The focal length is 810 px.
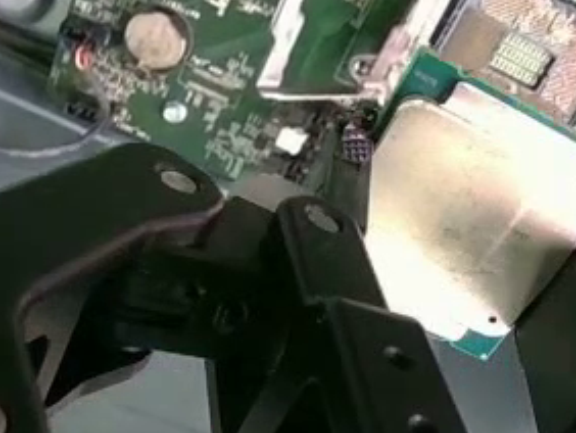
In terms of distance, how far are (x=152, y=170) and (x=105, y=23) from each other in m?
0.193

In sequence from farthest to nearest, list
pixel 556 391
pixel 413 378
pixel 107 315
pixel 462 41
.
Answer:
pixel 462 41
pixel 556 391
pixel 107 315
pixel 413 378

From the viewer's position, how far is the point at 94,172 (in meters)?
0.103

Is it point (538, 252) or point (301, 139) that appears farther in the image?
point (301, 139)

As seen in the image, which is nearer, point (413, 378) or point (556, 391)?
point (413, 378)

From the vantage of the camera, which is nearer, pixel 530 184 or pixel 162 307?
pixel 162 307

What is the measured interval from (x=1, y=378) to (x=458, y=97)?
93 mm

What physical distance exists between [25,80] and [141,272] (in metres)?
0.225

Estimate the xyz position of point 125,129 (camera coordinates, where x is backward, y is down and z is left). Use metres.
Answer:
(-0.306, -0.031, 0.058)

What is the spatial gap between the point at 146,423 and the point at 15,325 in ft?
0.435

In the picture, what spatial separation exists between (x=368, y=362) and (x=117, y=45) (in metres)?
0.230

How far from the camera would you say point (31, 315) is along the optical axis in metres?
0.082

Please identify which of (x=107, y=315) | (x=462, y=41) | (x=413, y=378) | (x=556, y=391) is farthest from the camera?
(x=462, y=41)

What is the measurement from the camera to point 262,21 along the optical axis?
0.280 metres

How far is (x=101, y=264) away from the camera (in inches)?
3.61

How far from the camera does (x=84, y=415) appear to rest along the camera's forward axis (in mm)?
194

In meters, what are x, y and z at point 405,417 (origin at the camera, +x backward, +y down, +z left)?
(-0.077, 0.020, -0.011)

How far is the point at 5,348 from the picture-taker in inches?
2.88

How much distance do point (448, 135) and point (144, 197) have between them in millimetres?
58

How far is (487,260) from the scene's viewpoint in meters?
0.149

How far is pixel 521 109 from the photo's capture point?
140mm

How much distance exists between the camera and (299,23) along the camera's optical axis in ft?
0.908

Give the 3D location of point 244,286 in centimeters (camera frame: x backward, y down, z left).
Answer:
(-10.8, 0.9, 0.6)
